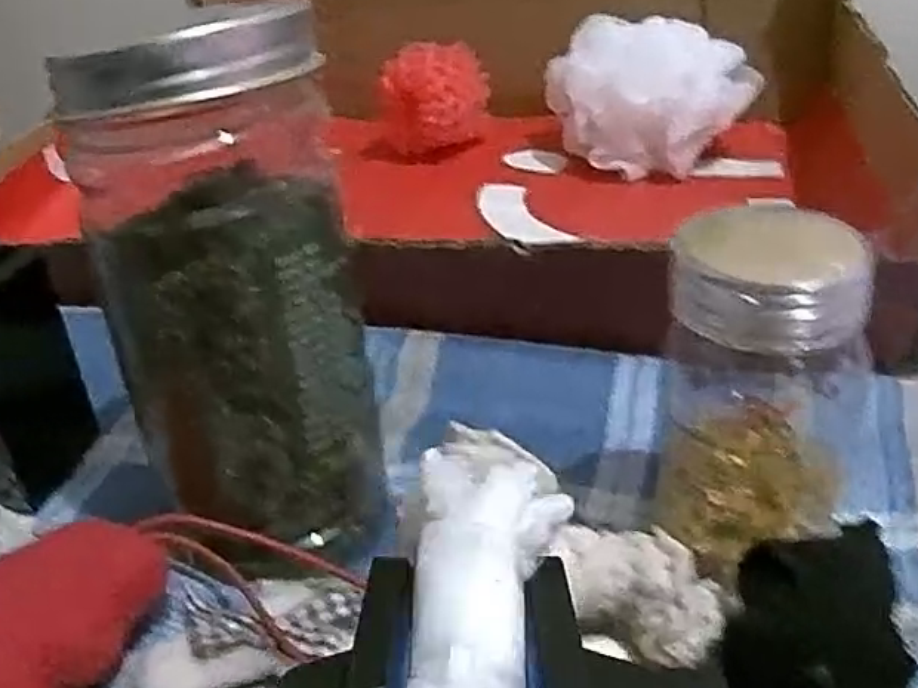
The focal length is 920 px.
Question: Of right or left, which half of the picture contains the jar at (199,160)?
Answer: Left.

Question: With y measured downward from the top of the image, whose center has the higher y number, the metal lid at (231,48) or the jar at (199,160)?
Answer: The jar.

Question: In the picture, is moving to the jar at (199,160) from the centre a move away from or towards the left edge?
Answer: Towards.

